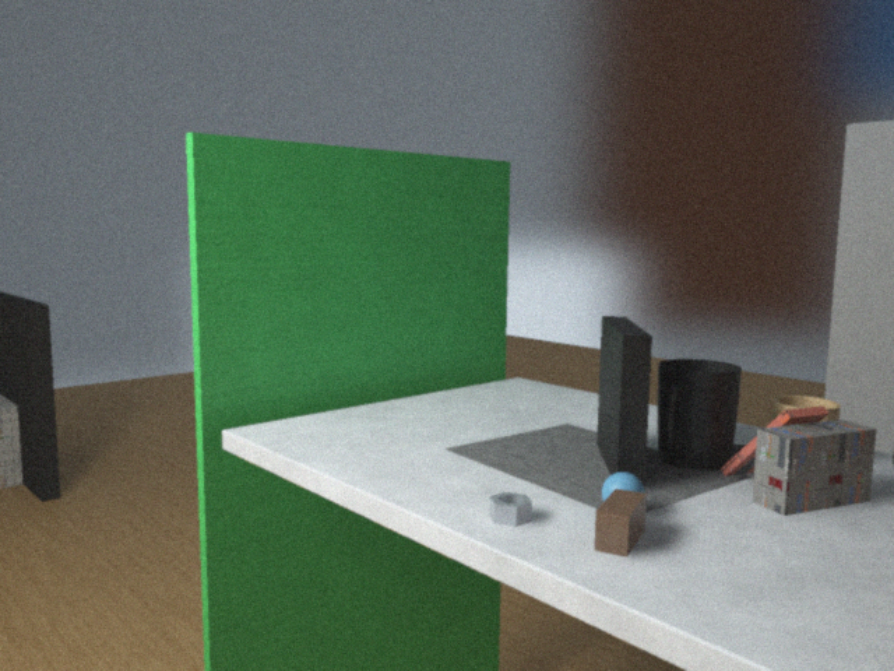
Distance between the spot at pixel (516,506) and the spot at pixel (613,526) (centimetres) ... 10.3
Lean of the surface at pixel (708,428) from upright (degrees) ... 3
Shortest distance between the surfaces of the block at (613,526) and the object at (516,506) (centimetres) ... 7.5
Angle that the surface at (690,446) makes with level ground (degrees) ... 86
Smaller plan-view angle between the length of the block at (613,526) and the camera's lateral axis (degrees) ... 63
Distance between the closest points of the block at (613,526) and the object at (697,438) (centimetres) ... 18.9
